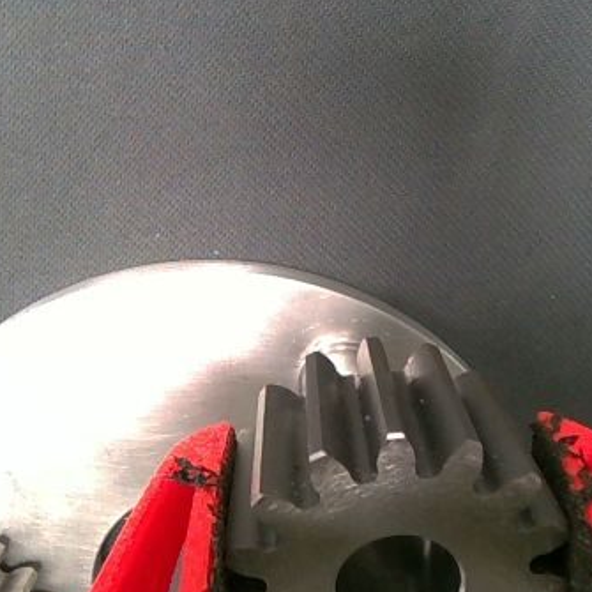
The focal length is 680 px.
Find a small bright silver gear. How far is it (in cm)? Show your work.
Pixel: (403, 511)
Endpoints: (242, 514), (564, 525)
Apparent span = sqrt((564 - 242)^2 + (525 - 514)^2) = 322 px
True span ≈ 3.7 cm
Depth = focal length * true span / apparent span = 680 * 3.7 / 322 = 7.8 cm
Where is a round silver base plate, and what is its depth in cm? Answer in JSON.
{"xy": [39, 439], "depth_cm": 13.1}
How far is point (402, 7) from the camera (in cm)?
12.1
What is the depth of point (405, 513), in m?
0.077
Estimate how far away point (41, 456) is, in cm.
13.2
